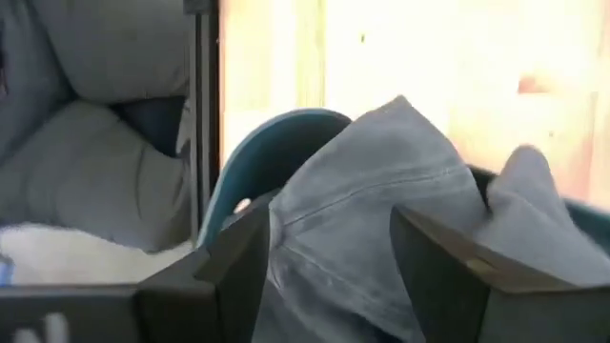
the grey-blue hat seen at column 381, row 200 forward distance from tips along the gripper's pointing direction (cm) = 1.1
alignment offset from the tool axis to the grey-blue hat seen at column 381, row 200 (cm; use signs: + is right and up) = (1.9, 0.3)
